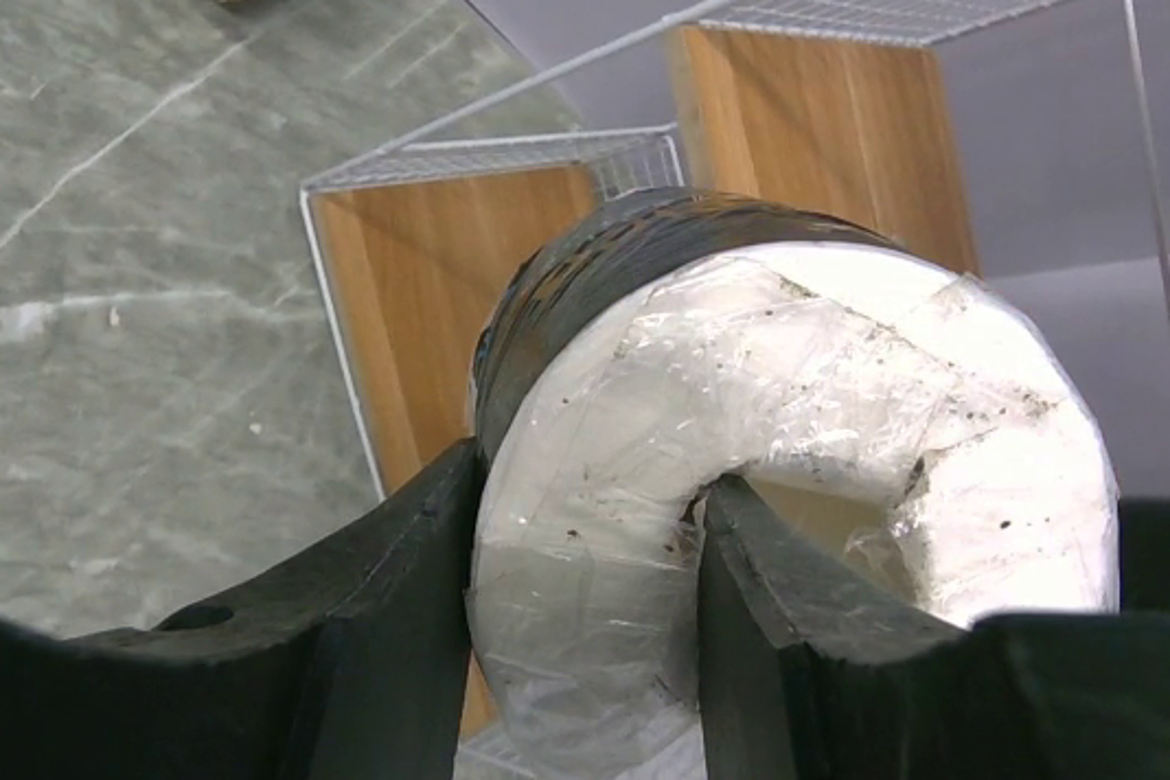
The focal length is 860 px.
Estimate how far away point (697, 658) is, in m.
0.116
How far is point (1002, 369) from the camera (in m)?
0.119
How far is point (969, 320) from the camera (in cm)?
11.8
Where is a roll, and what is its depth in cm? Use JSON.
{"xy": [697, 338], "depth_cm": 11.6}
